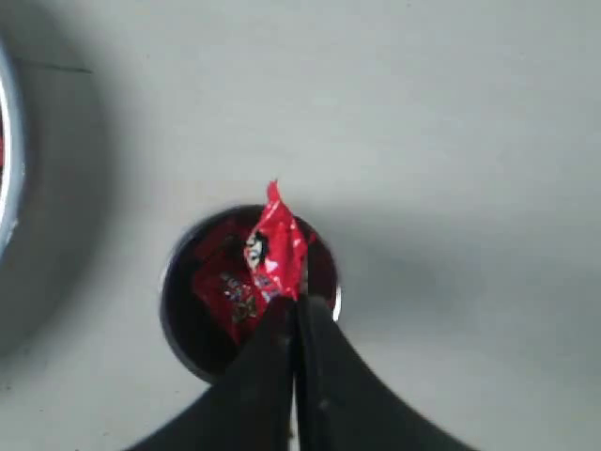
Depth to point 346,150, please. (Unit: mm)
About 255 mm.

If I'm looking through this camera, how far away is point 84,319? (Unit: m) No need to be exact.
About 0.23 m.

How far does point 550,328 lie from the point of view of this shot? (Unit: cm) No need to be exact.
About 27 cm.

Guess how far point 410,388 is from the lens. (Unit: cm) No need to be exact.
About 26 cm.

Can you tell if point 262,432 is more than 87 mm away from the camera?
No.

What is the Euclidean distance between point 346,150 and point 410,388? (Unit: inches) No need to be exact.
About 5 in.

